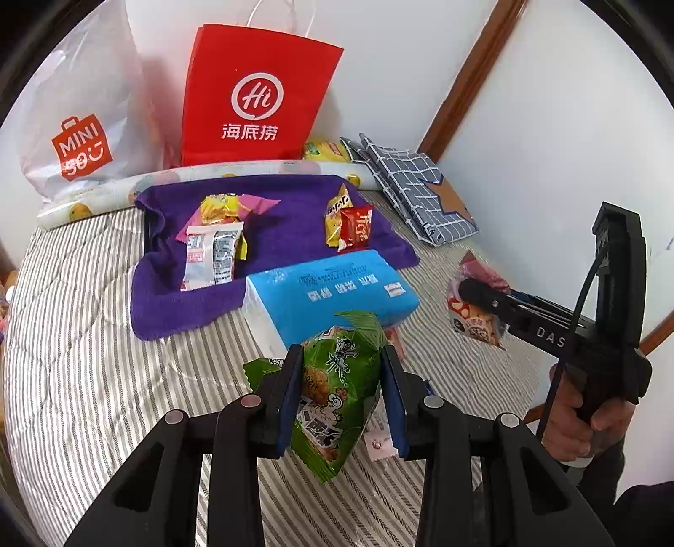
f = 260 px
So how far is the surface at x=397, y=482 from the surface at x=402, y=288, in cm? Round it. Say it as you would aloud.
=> Twenty centimetres.
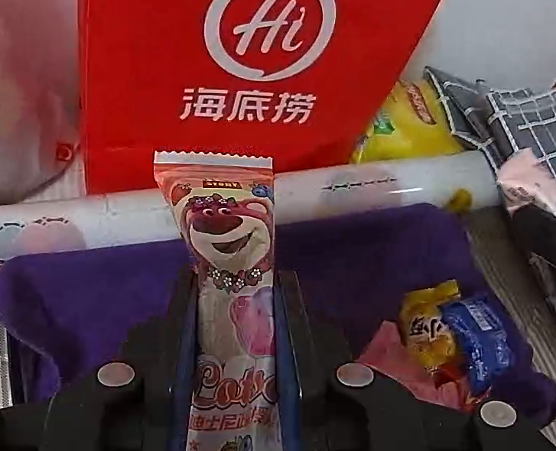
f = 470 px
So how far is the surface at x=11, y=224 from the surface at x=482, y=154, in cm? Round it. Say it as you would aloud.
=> Forty-two centimetres.
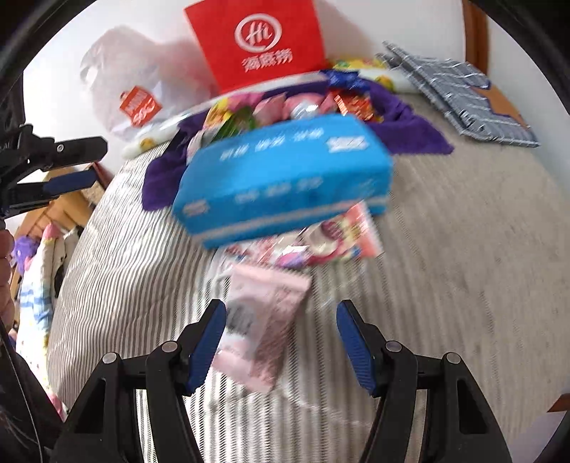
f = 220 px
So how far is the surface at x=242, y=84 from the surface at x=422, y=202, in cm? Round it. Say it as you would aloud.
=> Forty centimetres.
